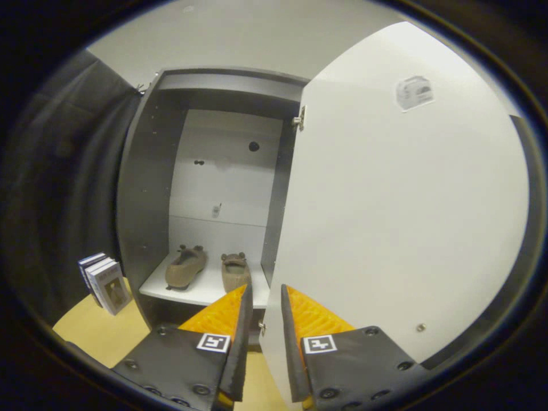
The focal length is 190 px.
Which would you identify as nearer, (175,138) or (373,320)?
(373,320)

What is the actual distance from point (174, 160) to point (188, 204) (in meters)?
0.186

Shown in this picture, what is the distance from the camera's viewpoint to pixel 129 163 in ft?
0.958

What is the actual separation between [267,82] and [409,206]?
44.2 cm

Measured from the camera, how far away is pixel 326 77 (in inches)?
10.44

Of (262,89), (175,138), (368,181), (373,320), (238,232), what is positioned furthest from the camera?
(238,232)

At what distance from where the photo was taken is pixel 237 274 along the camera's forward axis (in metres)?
0.425

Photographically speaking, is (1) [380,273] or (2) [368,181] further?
(2) [368,181]

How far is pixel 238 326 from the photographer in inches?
3.06

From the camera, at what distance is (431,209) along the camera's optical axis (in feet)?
0.328

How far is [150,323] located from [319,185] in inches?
24.13

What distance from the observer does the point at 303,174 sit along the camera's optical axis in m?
0.334

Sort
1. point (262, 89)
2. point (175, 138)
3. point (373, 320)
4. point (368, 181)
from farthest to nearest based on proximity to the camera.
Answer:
point (175, 138), point (262, 89), point (368, 181), point (373, 320)

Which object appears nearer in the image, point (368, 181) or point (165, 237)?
point (368, 181)

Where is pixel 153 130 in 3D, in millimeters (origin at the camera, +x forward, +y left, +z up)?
(358, 297, 217)

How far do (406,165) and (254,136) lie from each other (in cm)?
59.7

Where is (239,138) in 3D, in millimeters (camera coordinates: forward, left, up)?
(626, 124, 277)

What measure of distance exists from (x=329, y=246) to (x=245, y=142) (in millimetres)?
547

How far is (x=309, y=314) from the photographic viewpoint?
0.306 ft

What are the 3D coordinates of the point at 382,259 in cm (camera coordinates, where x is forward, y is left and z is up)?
(14.0, -9.7, -5.4)

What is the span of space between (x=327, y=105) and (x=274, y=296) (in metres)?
0.448

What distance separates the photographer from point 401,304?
10.3 centimetres

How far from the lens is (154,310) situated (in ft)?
1.318
